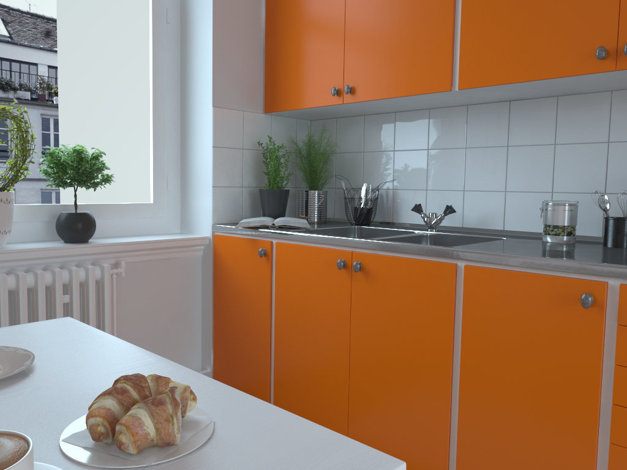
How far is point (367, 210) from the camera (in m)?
2.622
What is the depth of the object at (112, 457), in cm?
61.7
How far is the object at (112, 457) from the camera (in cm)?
61.7
